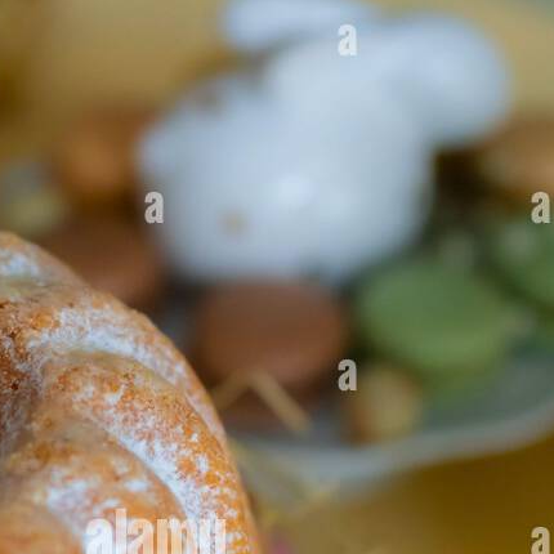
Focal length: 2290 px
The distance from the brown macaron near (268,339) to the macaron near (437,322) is 5 cm.
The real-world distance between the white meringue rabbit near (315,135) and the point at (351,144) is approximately 1 cm.
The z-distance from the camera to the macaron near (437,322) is 60 cm.
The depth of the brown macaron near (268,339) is 59 cm.
